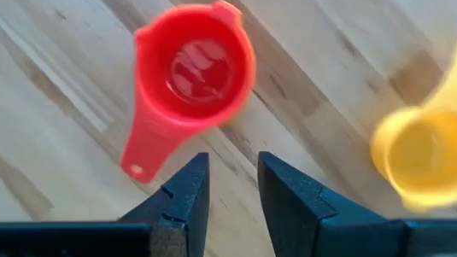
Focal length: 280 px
the red cup at pixel (194, 69) side-to-side offset from the jaws ... 2.4 centimeters left
the yellow cup at pixel (426, 154) side relative to gripper (left/right) ... Right
end effector approach offset of the red cup at pixel (194, 69) ... 13.8 centimeters
camera depth of the yellow cup at pixel (426, 154) ... 23.3 centimeters
Vertical TCP aim correction toward the red cup at pixel (194, 69) (wrist cam) ... Up
